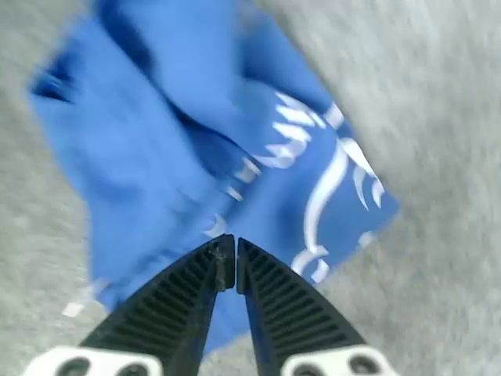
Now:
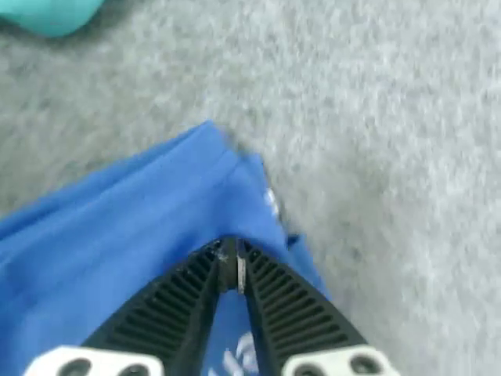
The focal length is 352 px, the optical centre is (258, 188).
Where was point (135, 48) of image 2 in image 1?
out of view
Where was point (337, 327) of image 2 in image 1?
on the gripper
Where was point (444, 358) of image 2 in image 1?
[460, 117]
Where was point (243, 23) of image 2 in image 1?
out of view
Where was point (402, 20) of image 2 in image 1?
out of view
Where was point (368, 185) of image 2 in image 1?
out of view
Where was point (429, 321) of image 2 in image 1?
[436, 78]
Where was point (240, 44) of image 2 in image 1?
out of view
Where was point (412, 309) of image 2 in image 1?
[413, 66]
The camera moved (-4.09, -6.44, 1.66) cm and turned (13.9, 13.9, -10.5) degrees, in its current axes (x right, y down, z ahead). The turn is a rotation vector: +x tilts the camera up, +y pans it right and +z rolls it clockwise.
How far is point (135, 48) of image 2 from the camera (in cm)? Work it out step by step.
Same point in image 1: out of view, so can't triangulate
Estimated depth ~ 12.6 cm
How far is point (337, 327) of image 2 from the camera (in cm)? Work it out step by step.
Same point in image 1: it moves with the camera, so can't triangulate
Estimated depth ~ 8.8 cm
